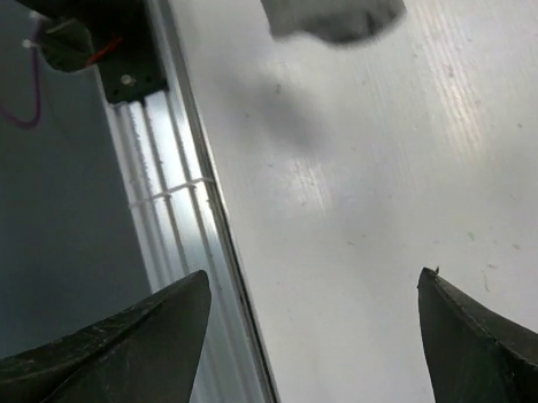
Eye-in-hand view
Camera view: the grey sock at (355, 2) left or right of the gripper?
For the grey sock at (355, 2), it's right.
